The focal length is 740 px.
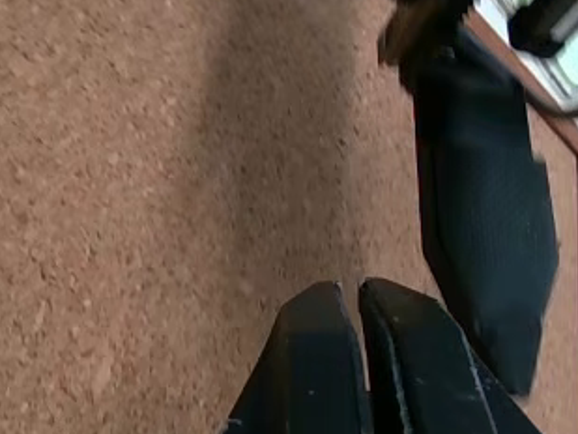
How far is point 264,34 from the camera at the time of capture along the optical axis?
220 mm

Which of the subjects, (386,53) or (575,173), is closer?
(386,53)

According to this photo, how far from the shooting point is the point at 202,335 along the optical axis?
6.55 inches

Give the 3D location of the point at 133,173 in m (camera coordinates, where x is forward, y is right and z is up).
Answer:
(0.168, -0.035, 0.010)

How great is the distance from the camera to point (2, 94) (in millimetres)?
151

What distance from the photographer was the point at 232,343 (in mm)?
171

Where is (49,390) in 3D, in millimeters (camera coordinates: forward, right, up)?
(137, -45, -33)

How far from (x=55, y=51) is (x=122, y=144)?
2.5 cm

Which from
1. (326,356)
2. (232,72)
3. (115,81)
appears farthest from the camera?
(232,72)

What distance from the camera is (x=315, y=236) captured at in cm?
20.5

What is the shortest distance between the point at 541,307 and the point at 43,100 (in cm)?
10.9

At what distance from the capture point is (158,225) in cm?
16.8

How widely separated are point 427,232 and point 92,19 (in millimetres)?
98

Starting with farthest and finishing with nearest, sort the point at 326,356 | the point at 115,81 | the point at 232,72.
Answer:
the point at 232,72, the point at 115,81, the point at 326,356

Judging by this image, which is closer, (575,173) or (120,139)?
(120,139)

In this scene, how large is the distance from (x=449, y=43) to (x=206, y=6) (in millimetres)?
82

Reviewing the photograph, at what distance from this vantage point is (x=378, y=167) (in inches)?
9.33

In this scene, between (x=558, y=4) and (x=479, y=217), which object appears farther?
(x=558, y=4)

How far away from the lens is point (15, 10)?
0.526ft

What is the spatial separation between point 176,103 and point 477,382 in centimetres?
13.1

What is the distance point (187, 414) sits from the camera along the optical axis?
15.6 centimetres

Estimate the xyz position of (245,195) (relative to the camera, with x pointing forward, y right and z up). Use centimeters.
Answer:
(19.1, -1.1, 0.5)

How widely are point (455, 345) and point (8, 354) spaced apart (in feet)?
0.298
